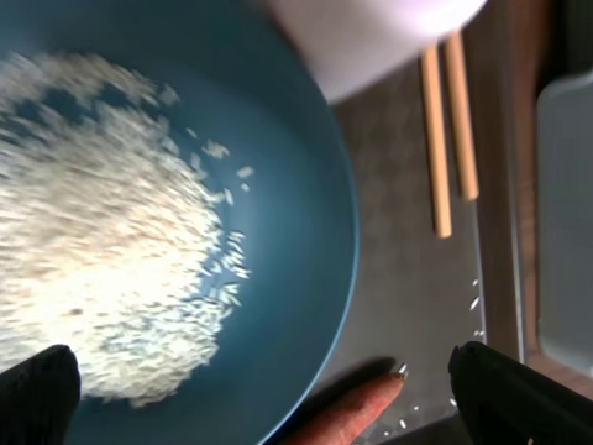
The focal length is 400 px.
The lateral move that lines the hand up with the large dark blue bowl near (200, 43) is 0.02 metres to the left.
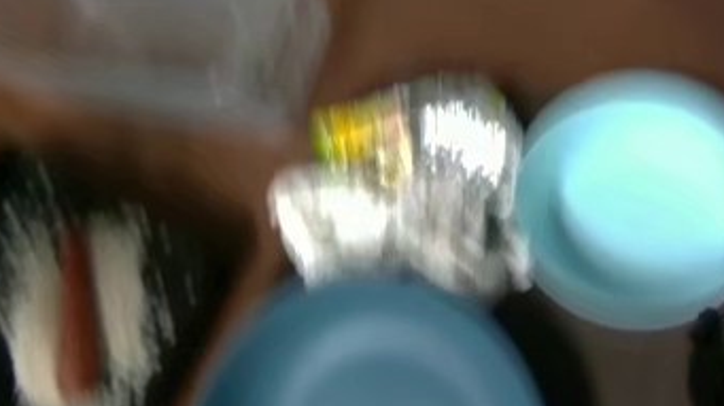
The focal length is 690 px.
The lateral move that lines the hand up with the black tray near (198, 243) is 0.10 metres to the left.
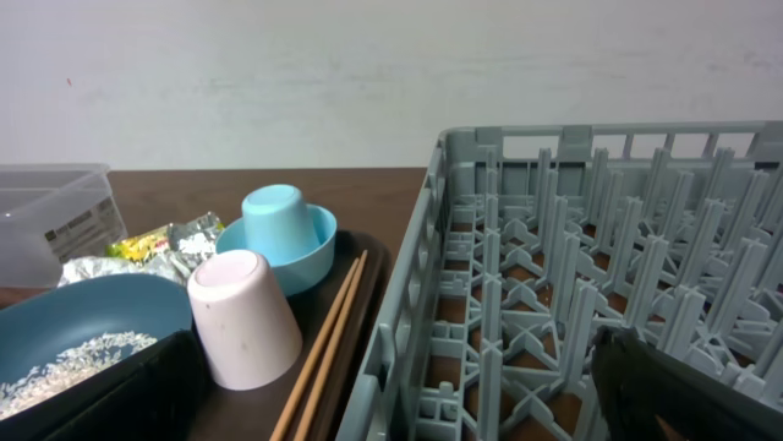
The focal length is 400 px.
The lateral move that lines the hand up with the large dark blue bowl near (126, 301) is 0.23 metres to the left.
